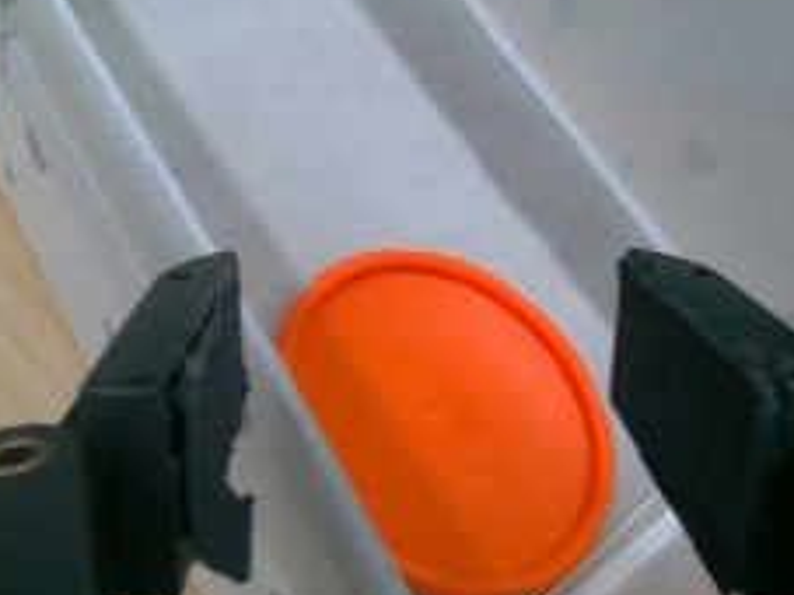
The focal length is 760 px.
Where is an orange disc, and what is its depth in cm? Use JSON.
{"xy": [442, 421], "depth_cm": 31.6}
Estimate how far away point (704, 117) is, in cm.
35.0
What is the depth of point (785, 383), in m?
0.070
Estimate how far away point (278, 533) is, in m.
0.115
